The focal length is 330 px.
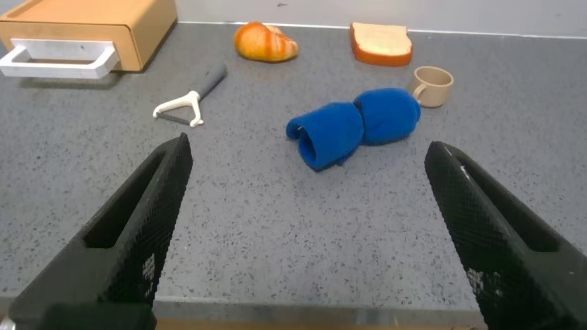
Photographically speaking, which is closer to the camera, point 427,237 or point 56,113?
point 427,237

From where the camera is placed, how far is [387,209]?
338 mm

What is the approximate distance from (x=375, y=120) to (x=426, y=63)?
0.265 m

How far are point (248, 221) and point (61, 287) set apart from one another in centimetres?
25.6

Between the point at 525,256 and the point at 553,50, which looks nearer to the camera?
the point at 525,256

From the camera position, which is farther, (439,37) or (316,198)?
(439,37)

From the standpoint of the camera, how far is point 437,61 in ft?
1.895

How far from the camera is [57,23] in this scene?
443 millimetres

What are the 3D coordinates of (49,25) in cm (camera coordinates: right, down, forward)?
(-34.6, -19.8, 44.4)

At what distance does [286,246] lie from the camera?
0.301 metres

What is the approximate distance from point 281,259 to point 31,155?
32.1 centimetres

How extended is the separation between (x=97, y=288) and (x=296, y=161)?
32.0 centimetres

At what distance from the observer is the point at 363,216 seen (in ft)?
1.082

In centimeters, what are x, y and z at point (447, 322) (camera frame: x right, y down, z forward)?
(12.9, 13.2, 27.4)

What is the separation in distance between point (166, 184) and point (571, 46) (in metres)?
0.834

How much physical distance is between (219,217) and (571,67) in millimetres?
662

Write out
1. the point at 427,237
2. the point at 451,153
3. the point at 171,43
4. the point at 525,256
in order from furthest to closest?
the point at 171,43 > the point at 427,237 > the point at 451,153 > the point at 525,256

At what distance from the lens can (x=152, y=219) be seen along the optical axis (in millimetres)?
86

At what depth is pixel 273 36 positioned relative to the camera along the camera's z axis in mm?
529

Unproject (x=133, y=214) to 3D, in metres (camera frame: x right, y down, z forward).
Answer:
(-0.042, 0.013, 0.083)

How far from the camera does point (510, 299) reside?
3.10 inches

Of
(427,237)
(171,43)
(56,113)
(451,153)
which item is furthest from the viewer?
(171,43)

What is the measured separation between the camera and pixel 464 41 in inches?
25.41
